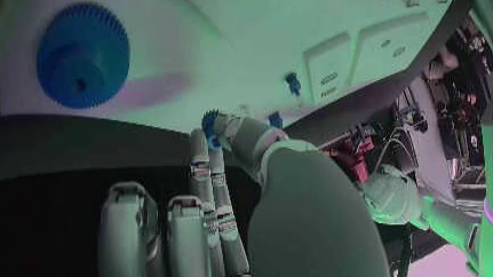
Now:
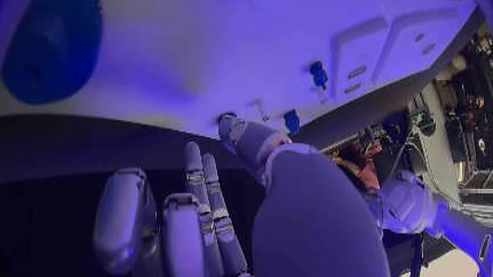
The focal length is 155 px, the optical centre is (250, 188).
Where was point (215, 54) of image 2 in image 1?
[207, 73]
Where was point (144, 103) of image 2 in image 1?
[152, 109]
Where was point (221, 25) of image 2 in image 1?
[211, 53]
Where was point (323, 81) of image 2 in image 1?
[297, 88]
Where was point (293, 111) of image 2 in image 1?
[276, 113]
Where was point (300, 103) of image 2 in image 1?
[280, 107]
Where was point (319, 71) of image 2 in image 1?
[294, 80]
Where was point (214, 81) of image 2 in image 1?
[206, 92]
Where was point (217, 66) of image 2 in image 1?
[209, 81]
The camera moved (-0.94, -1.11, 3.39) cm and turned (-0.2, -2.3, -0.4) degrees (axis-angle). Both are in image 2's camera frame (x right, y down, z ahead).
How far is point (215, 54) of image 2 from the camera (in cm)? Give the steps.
In image 1: (207, 73)
Lens distortion: too large to triangulate
Depth ≈ 8.6 cm
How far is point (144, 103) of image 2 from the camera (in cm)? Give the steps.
In image 1: (152, 109)
Lens distortion: too large to triangulate
Depth ≈ 9.7 cm
